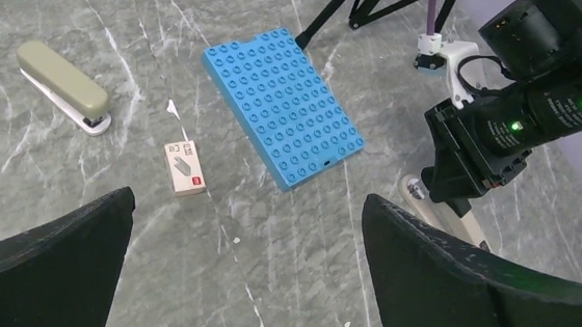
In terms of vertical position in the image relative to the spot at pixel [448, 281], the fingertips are further up.
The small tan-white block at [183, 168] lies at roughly 40.8 cm from the camera.
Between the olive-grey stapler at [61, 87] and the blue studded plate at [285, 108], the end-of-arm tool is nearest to the olive-grey stapler.
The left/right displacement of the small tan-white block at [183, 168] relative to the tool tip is 7.6 cm left.
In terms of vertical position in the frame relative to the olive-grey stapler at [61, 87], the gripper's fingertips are further down.
